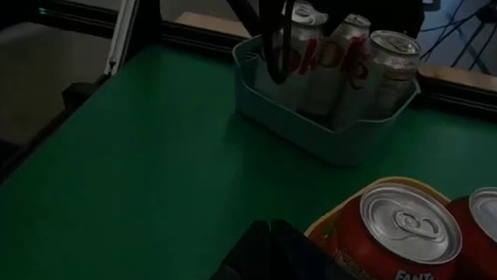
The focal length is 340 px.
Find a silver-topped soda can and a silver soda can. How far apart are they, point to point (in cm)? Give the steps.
Silver-topped soda can: at (341, 44), depth ≈ 37.6 cm
Silver soda can: at (380, 76), depth ≈ 35.5 cm
Offset in the image plane ≈ 5.5 cm
Depth offset = 37.6 - 35.5 = 2.1 cm
Straight-line distance = sqrt(offset in the image plane^2 + depth offset^2) = sqrt(5.5^2 + 2.1^2) = 5.9 cm
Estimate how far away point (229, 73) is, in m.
0.523
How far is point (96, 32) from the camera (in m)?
0.582
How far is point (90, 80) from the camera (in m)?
0.512
